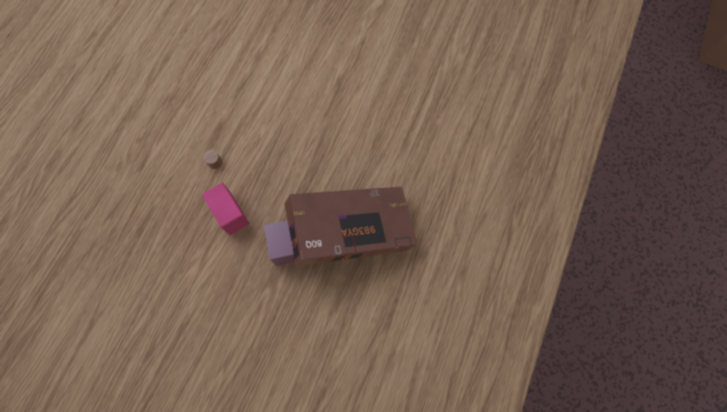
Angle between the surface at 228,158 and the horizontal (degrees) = 0 deg
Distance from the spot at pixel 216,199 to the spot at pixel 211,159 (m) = 0.07 metres
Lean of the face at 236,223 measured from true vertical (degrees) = 1 deg
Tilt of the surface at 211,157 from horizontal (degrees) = 1 deg
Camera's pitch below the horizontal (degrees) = 73 deg
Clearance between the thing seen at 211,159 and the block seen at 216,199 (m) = 0.04 metres
